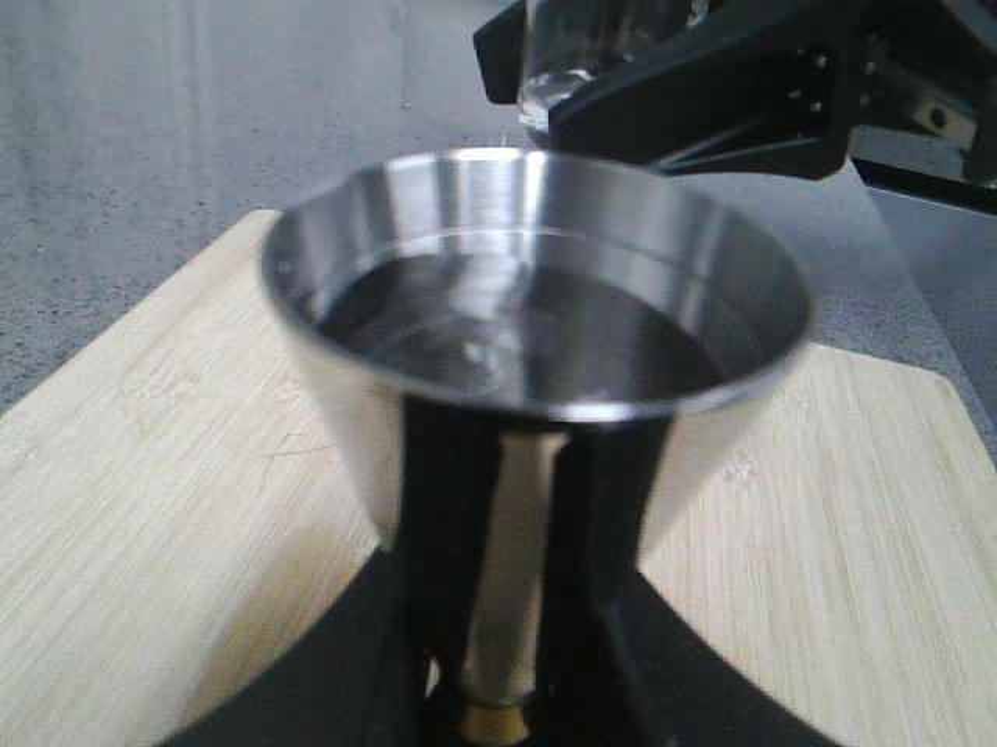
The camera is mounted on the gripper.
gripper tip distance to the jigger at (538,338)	4.5cm
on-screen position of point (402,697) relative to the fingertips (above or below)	below
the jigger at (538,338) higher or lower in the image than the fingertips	higher
